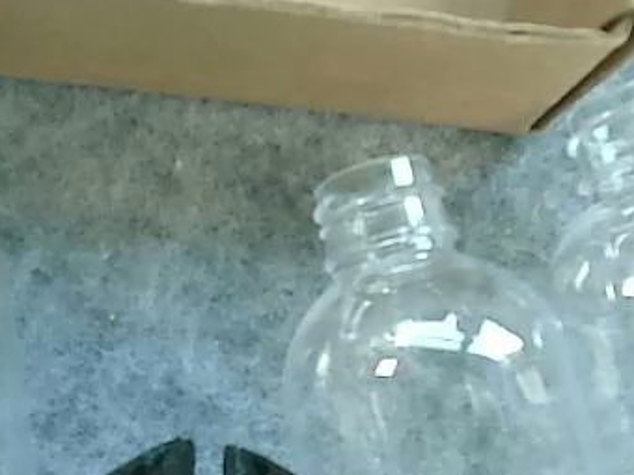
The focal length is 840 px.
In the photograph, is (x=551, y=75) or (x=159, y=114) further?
(x=159, y=114)

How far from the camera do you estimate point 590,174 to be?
0.15 metres

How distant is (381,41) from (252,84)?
0.092 ft

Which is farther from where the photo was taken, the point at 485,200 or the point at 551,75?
the point at 485,200

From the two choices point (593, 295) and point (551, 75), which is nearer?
point (551, 75)

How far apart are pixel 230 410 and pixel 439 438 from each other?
0.115ft

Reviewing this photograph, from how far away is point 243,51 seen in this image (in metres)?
0.13

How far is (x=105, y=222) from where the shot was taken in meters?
0.14

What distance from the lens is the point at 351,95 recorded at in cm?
14.1

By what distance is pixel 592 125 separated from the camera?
0.508ft

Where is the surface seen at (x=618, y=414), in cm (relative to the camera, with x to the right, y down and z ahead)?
(5.1, 3.0, 14.3)

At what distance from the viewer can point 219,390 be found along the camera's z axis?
137 millimetres

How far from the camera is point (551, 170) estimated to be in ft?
0.50

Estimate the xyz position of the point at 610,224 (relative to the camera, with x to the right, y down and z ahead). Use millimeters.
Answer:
(51, -2, 151)

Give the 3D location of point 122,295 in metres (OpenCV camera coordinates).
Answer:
(-0.033, 0.010, 0.139)

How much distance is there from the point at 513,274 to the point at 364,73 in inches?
1.74

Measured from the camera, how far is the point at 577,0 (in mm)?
128

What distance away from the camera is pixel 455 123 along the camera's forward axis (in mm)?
150

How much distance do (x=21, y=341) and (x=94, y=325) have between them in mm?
12

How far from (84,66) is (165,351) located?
48 millimetres
